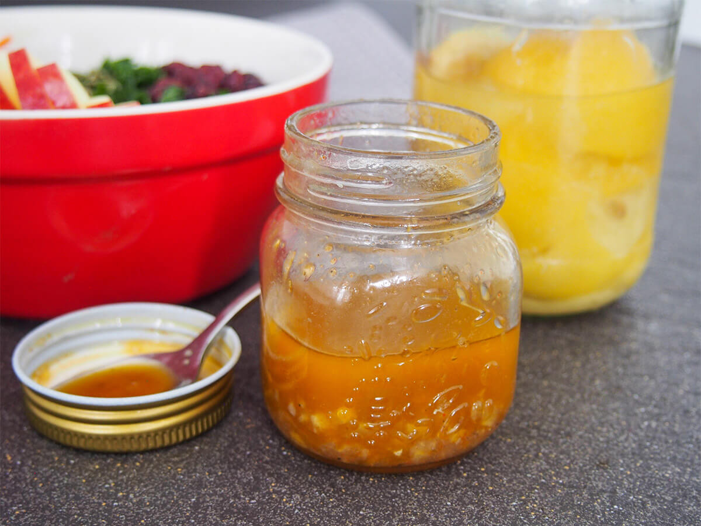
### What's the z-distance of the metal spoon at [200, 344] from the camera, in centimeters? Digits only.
34.1

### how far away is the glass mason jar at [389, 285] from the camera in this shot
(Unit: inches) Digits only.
11.8

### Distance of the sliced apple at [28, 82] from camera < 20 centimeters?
nope

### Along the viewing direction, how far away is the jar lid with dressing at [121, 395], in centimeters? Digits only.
32.9

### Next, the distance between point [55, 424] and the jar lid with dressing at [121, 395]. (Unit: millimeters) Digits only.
20

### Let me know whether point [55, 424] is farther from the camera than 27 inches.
nope

